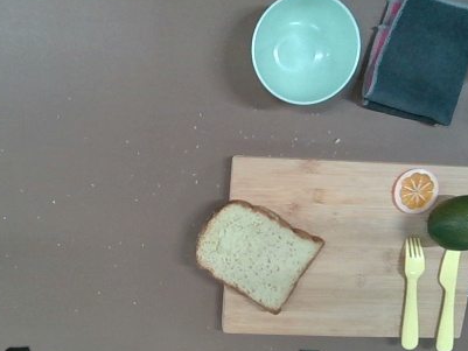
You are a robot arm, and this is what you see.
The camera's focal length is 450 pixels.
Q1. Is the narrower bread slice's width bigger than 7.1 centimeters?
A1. yes

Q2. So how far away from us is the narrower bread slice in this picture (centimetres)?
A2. 56.1 centimeters

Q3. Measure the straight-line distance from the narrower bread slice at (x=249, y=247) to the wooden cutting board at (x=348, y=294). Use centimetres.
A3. 15.6 centimeters

